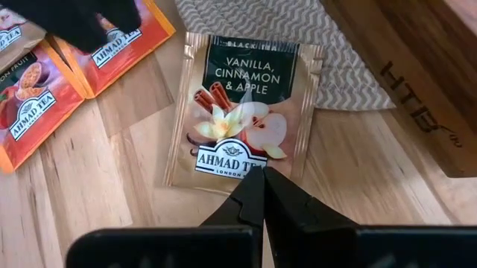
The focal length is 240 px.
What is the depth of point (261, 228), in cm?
6.0
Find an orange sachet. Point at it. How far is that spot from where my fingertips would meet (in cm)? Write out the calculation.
Where the fingertips would meet: pixel (266, 175), depth ≈ 10.9 cm
Orange sachet: pixel (98, 67), depth ≈ 14.0 cm
Ahead = object depth - fingertip depth = 14.0 - 10.9 = 3.1 cm
Right of the fingertips ≈ -9.5 cm
Down from the fingertips ≈ -5.7 cm
Straight-line distance = sqrt(ahead^2 + right^2 + down^2) = sqrt(3.1^2 + (-9.5)^2 + (-5.7)^2) = 11.5 cm
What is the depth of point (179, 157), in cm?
11.8
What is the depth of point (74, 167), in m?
0.135
